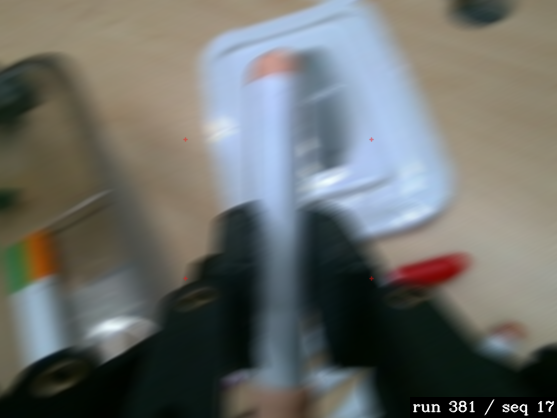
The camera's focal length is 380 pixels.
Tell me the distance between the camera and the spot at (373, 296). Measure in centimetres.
roughly 7.4 cm
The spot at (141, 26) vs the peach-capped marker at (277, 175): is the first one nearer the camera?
no
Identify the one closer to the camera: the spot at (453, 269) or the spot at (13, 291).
the spot at (453, 269)
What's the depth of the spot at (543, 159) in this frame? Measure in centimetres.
roughly 29.2 cm
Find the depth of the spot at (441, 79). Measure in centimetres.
roughly 33.1 cm
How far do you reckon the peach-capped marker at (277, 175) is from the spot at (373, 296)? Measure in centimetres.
roughly 3.7 cm
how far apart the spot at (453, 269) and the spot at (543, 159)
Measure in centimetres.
roughly 11.5 cm
